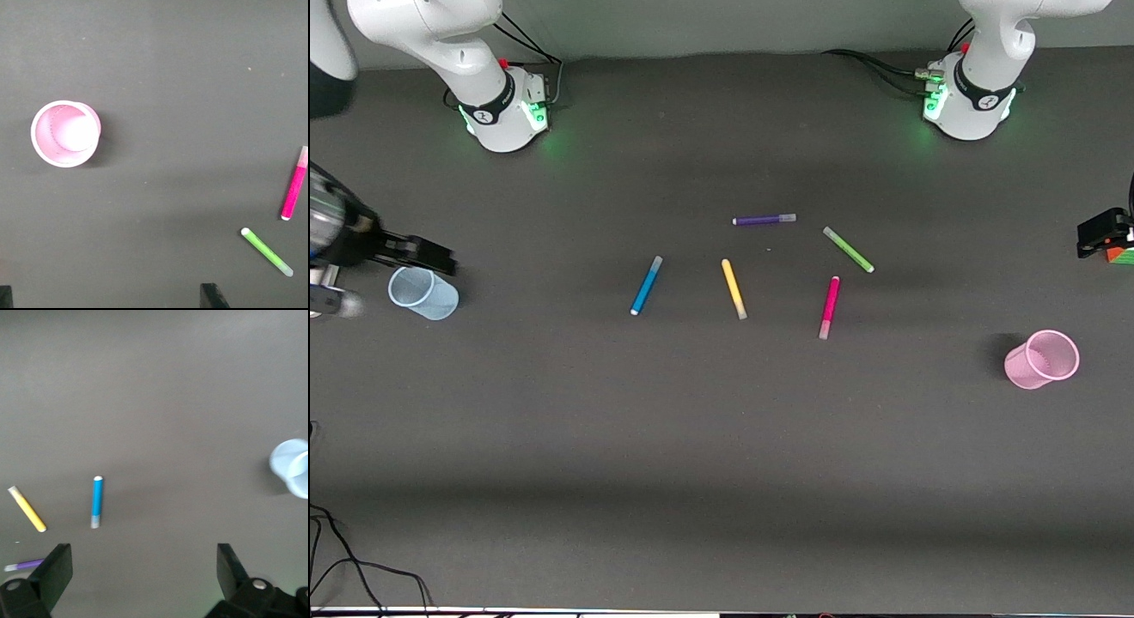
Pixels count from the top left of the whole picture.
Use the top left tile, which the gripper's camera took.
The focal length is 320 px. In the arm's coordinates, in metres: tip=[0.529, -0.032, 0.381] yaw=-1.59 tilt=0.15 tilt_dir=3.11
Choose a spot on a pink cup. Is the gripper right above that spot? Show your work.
Pink cup: pixel (65, 134)
Going straight down, the gripper lands at: (122, 167)
Error right in the image ≈ -0.091 m
Error up in the image ≈ 0.059 m
Image right, in the arm's axes = (cos(yaw), sin(yaw)) = (cos(-1.59), sin(-1.59)) = (-0.019, -1.000)
Image up, in the arm's axes = (-sin(yaw), cos(yaw)) = (1.000, -0.019)
Move = error right × image right + error up × image up = -0.091 × (-0.019, -1.000) + 0.059 × (1.000, -0.019) = (0.061, 0.090) m
Target = tip + move = (0.529, -0.032) + (0.061, 0.090) = (0.590, 0.058) m
Length of the move = √(0.061² + 0.090²) = 0.109 m
Lined up (within 0.02 m)? 0.109 ≥ 0.02, so no
